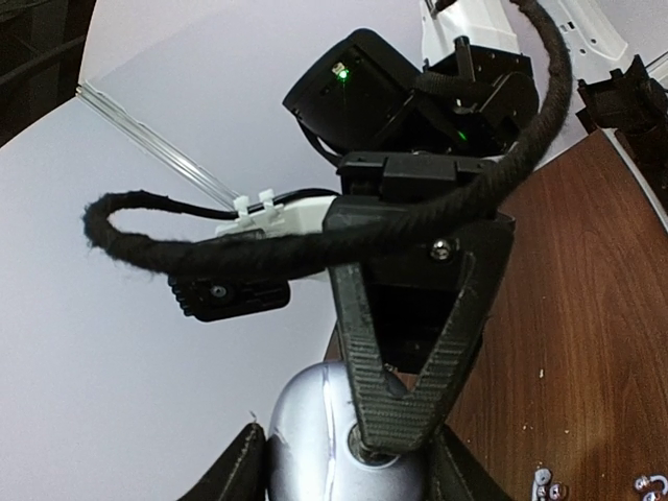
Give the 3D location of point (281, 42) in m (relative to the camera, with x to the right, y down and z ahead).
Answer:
(-0.115, -0.408, 0.561)

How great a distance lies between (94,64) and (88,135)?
195 mm

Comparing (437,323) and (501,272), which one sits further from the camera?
(437,323)

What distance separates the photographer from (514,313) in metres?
0.413

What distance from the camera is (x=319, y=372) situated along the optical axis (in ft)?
0.322

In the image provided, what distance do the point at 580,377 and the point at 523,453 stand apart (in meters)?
0.095

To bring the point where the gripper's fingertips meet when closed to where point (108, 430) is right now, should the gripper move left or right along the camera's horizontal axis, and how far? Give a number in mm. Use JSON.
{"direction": "left", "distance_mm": 422}

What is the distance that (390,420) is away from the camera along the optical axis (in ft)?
0.269

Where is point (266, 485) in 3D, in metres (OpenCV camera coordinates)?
(-0.017, 0.050, 0.066)

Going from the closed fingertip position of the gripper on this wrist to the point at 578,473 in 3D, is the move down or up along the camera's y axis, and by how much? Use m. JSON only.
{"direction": "down", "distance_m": 0.134}

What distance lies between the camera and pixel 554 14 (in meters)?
0.261

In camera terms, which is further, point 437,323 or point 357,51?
point 357,51

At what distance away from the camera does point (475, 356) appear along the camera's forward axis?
0.101 meters

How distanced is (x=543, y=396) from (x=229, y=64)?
2.508ft

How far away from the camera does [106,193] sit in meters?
0.674

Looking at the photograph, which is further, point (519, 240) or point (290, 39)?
point (290, 39)

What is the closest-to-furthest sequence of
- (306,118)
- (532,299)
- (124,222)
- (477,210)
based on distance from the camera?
(477,210) < (306,118) < (532,299) < (124,222)

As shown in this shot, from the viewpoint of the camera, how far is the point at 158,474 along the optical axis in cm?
49.6

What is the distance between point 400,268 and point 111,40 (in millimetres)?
923

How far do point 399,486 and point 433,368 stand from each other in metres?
0.033

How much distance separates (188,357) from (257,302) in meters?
0.581

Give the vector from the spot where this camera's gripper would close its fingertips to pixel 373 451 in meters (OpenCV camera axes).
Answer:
(0.007, -0.005, -0.012)

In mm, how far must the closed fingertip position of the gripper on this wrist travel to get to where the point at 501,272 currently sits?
71

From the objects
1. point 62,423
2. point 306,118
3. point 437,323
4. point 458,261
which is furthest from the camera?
point 62,423

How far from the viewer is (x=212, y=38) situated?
579 mm

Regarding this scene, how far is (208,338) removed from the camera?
686 millimetres

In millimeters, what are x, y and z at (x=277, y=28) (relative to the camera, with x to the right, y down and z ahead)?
(-121, -428, 542)
